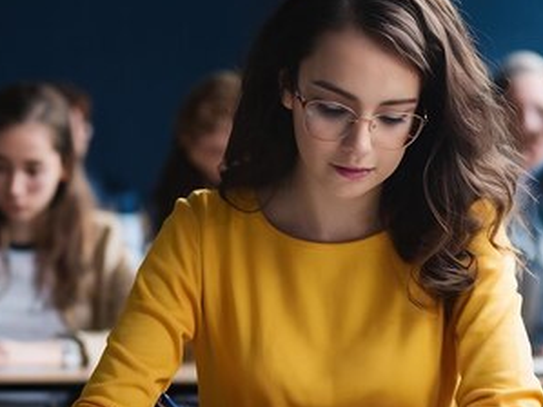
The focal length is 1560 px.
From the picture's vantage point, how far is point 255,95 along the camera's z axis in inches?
90.8

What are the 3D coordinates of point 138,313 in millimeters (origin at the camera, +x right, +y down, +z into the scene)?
(-189, 157, 2229)

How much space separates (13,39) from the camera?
8.96 meters

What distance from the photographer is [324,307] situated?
7.45ft

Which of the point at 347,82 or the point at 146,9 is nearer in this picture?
the point at 347,82

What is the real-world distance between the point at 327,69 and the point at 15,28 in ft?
23.2

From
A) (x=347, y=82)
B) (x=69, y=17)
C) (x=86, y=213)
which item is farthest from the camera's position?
(x=69, y=17)

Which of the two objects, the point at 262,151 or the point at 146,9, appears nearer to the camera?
the point at 262,151

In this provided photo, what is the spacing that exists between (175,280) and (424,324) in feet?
1.20

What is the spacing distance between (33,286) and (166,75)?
4979mm

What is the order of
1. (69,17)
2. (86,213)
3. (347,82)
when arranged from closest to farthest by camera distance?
(347,82)
(86,213)
(69,17)

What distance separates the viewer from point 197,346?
236 cm

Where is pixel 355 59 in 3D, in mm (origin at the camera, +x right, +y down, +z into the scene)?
(112, -194, 2094)

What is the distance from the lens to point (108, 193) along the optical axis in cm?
861

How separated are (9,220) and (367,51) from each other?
85.0 inches

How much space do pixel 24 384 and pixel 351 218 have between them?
153 cm

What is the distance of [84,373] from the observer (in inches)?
145

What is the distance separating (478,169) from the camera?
7.42 feet

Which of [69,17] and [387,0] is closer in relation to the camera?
[387,0]

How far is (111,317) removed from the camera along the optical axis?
4092 mm

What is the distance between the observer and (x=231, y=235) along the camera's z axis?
2303 millimetres

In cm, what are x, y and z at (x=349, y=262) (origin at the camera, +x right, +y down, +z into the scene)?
(11, 9, 229)

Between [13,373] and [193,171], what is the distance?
1191mm
